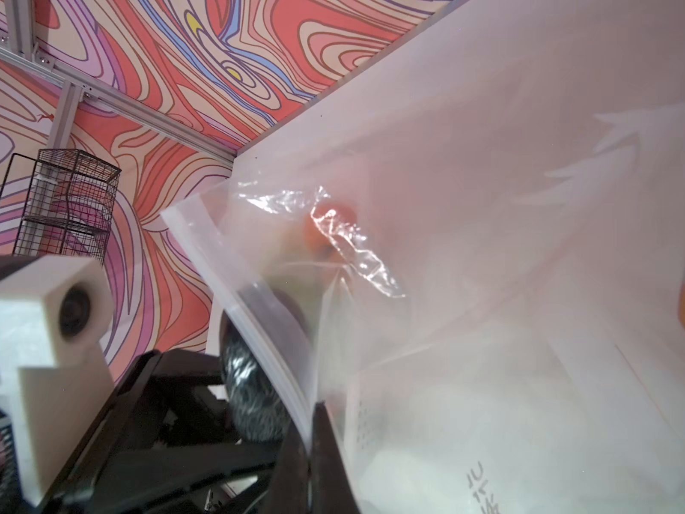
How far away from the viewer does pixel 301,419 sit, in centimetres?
Close to 8.2 cm.
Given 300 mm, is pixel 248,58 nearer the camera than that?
no
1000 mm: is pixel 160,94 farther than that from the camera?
no
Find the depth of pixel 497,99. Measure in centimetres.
The camera is 34.0 cm from pixel 497,99.
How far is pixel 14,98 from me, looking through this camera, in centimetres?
Looks like 50.5 cm.
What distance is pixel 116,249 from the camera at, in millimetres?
Maybe 620 mm.
